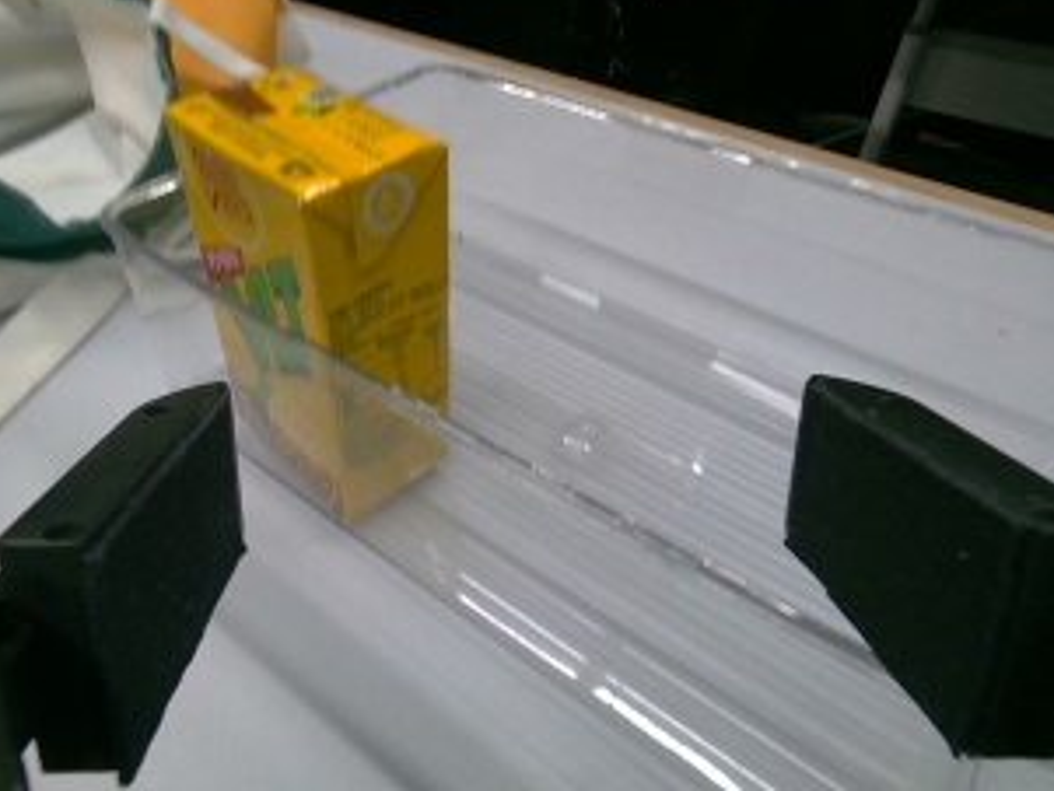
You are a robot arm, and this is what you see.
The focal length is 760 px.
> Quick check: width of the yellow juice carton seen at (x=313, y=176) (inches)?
2.4
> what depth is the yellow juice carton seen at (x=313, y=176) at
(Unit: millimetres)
160
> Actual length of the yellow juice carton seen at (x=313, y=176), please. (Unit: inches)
4.4
